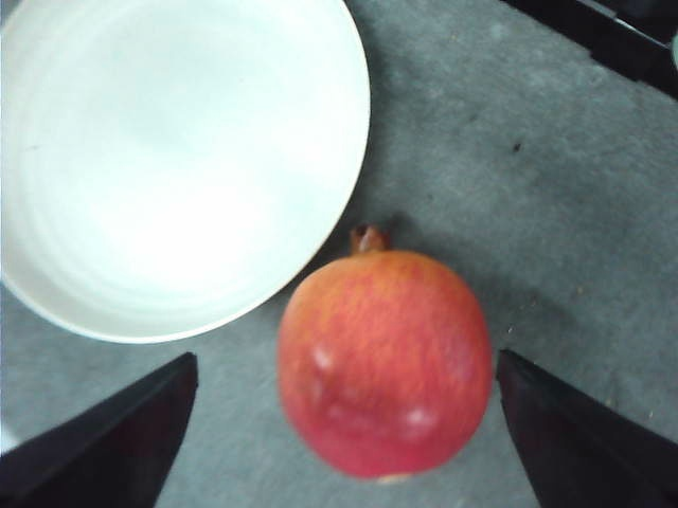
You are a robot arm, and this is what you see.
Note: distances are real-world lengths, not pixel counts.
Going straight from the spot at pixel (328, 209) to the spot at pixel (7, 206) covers 16.5 cm.
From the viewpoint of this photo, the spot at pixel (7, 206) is 23.9 cm away.
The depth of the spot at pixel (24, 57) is 24.5 cm.
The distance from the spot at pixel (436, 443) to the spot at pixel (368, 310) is 4.6 cm.
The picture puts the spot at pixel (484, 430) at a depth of 19.9 cm.
